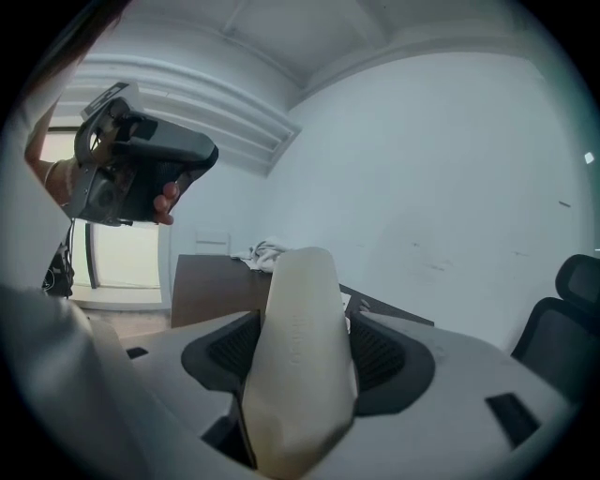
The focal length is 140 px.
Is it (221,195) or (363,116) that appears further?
(221,195)

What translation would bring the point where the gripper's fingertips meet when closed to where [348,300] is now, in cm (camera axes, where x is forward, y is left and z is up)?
(54.4, -23.7, -23.5)

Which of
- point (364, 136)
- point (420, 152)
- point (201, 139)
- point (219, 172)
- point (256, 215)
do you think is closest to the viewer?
point (201, 139)

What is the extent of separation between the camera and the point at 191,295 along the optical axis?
0.427 metres

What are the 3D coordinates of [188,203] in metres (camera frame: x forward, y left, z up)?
(1.299, 1.235, 0.418)

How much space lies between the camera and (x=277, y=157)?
1.663 meters

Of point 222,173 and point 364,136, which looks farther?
point 222,173

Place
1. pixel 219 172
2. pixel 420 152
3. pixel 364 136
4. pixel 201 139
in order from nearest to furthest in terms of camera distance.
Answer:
pixel 201 139 < pixel 420 152 < pixel 364 136 < pixel 219 172

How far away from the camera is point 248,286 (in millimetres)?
627

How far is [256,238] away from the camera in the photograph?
182.4 centimetres

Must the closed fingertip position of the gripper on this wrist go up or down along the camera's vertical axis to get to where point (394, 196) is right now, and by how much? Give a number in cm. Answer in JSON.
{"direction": "up", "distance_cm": 29.9}

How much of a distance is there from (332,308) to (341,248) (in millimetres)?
827

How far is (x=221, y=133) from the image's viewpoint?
4.470 feet

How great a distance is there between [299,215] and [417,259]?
0.927 m

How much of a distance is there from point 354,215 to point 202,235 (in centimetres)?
159.4

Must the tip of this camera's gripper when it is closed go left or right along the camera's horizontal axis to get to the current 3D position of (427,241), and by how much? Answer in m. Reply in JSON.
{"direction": "right", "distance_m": 0.599}

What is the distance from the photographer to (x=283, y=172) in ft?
4.953

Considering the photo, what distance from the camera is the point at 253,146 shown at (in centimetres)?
166.2

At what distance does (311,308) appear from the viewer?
96 millimetres

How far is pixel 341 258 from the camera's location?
883 mm

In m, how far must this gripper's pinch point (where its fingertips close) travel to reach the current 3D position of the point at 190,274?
0.730

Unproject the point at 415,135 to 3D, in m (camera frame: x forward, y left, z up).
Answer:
(0.566, -0.655, 0.610)

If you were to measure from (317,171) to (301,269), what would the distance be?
1.183 m

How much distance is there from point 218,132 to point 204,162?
198.7 cm

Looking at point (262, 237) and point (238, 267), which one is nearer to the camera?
point (238, 267)

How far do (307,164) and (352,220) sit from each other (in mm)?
739

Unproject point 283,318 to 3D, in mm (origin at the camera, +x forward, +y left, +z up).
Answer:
(92, 12, -53)
